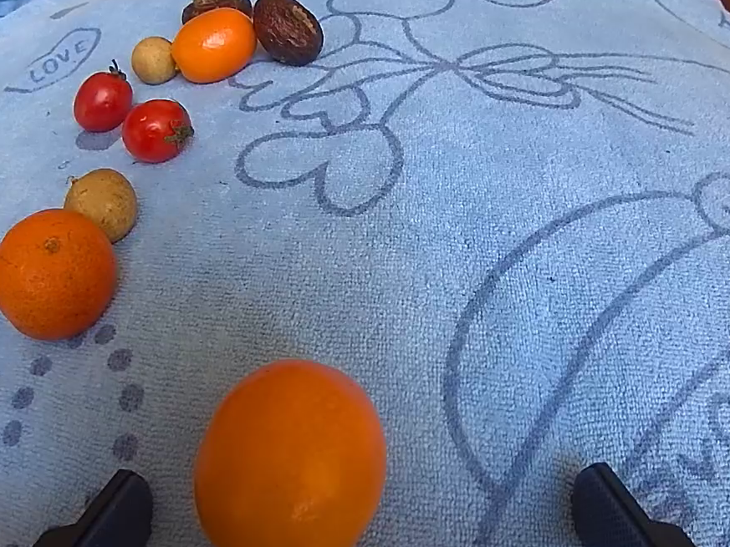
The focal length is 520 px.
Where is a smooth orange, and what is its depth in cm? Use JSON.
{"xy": [289, 463], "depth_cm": 8.5}
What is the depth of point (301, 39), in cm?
21.0
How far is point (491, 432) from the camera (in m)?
0.117
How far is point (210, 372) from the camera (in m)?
0.130
